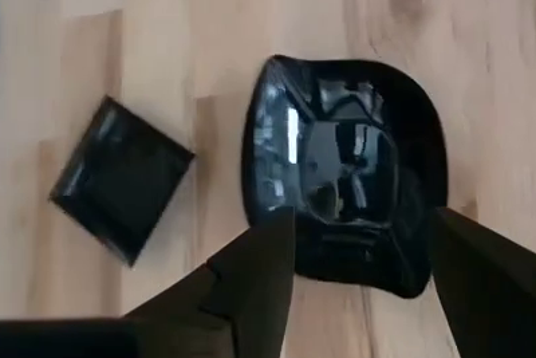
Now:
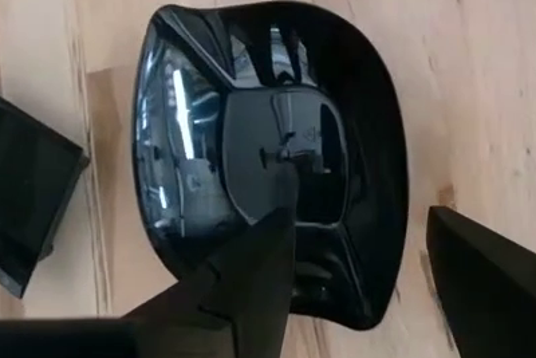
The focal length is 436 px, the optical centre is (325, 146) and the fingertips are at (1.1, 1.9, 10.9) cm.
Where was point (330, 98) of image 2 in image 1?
[386, 130]
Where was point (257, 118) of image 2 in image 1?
[332, 142]
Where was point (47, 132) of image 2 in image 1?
[167, 141]
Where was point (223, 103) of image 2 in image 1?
[307, 130]
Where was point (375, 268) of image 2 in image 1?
[418, 255]
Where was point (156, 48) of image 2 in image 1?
[264, 87]
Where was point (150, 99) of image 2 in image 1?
[258, 124]
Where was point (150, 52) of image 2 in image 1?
[261, 90]
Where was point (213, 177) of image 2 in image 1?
[296, 184]
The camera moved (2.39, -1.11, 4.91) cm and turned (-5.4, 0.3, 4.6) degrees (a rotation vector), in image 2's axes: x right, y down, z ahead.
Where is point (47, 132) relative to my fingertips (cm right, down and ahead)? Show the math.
In image 1: (167, 141)
Lens distortion: small
With the camera's turn undone = (167, 141) rotated by (5.4, -0.3, -4.6) degrees = (162, 113)
Disparity in x = 162 - 47 = 115 px
Pixels from centre = 162 - 325 = -163 px
Depth = (focal length · move right - pixels from centre · move ahead) / disparity = (436 · 2.39 - (-163) · 4.91) / 115 = (1042.04 - (-800.33)) / 115 = 1842.37 / 115 = 16.0 cm
Right of the camera = (x - centre x) · depth / focal length = (47 - 325) · 16.0 / 436 = -10.2 cm
Down from the camera = (y - centre y) · depth / focal length = (132 - 146) · 16.0 / 436 = -0.5 cm
From the fingertips = (right, down, depth) - fingertips = (-10.2, -0.5, 16.0) - (1.1, 1.9, 10.9) = (-11.3, -2.4, 5.1) cm
Between the fingers? no
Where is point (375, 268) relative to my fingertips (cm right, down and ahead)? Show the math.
In image 1: (418, 255)
Lens distortion: small
With the camera's turn undone = (418, 255) rotated by (5.4, -0.3, -4.6) degrees = (421, 205)
Disparity in y = 205 - 268 = -63 px
Pixels from centre = 205 - 146 = 59 px
Depth = (focal length · move down - pixels from centre · move ahead) / disparity = (436 · (-1.11) - 59 · 4.91) / (-63) = (-483.96 - 289.69) / (-63) = -773.65 / (-63) = 12.3 cm
Right of the camera = (x - centre x) · depth / focal length = (375 - 325) · 12.3 / 436 = 1.4 cm
Down from the camera = (y - centre y) · depth / focal length = (268 - 146) · 12.3 / 436 = 3.4 cm
From the fingertips = (right, down, depth) - fingertips = (1.4, 3.4, 12.3) - (1.1, 1.9, 10.9) = (0.3, 1.5, 1.4) cm
Between the fingers? no
